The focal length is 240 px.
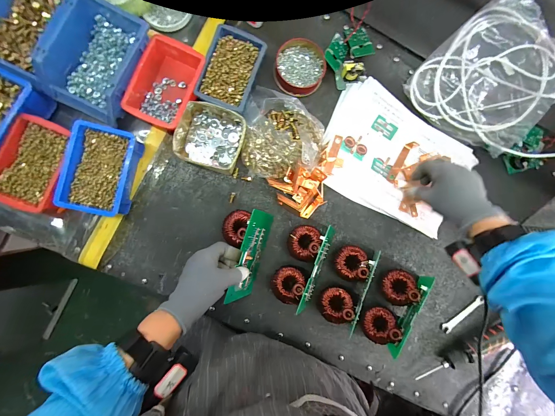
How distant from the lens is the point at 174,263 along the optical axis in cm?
46.5

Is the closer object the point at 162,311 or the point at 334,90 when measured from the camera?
the point at 162,311

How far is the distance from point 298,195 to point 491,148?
424 mm

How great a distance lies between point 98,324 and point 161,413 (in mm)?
1142

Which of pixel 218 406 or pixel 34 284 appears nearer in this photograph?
pixel 218 406

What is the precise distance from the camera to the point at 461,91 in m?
0.527

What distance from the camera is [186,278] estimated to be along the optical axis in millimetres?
348

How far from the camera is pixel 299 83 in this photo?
1.605ft

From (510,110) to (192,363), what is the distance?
2.618 ft

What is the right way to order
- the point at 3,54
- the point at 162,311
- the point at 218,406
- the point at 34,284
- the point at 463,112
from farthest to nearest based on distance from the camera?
the point at 34,284 > the point at 463,112 > the point at 3,54 > the point at 162,311 > the point at 218,406

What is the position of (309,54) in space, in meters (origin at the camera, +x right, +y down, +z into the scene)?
(0.065, -0.311, 0.492)

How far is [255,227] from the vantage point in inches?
16.53

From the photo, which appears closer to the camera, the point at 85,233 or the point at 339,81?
the point at 85,233

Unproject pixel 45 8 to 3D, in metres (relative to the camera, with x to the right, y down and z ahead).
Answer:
(-0.401, -0.345, 0.418)

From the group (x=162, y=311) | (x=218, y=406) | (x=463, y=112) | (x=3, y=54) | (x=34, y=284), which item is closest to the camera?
(x=218, y=406)

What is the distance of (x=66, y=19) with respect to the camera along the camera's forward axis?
39.1 centimetres

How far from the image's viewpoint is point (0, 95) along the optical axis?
1.343 feet

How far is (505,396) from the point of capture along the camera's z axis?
0.539 meters

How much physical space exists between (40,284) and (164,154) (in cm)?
100.1

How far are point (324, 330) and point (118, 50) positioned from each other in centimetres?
67.0

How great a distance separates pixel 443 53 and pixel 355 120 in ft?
0.842

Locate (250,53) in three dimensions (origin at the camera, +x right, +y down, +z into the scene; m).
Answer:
(-0.050, -0.289, 0.455)

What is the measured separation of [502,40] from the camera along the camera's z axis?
545 mm
